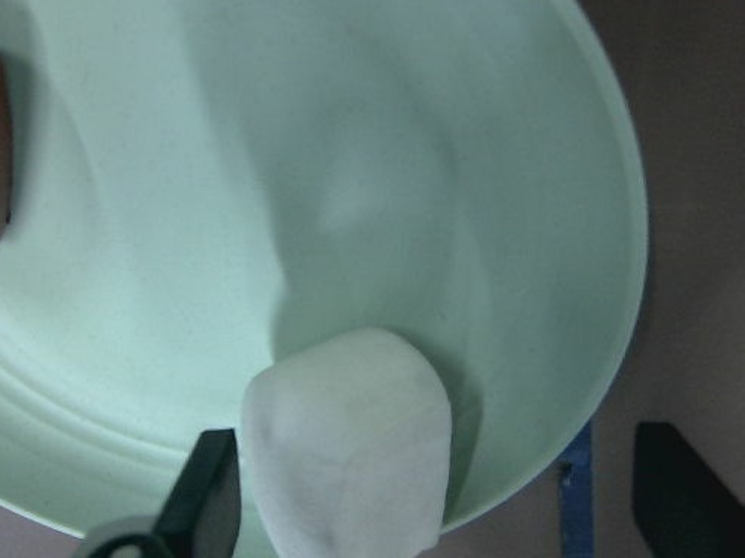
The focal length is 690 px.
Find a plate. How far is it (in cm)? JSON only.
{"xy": [319, 108], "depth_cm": 15.5}
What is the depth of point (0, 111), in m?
0.15
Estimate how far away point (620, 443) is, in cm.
20.1
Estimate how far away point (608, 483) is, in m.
0.21
